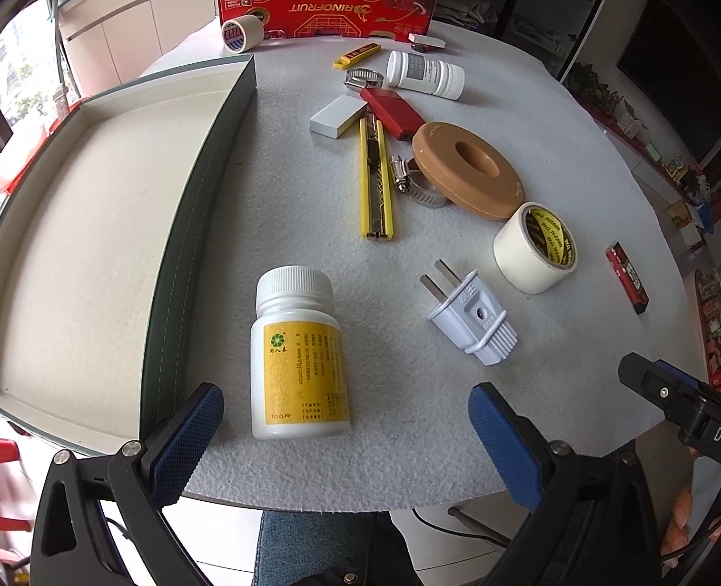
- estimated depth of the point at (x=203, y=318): 12.4 cm
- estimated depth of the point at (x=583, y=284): 17.0 cm
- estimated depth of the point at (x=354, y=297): 14.0 cm
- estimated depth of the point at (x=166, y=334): 9.9 cm
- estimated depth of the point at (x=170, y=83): 18.1 cm
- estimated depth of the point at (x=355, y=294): 14.0 cm
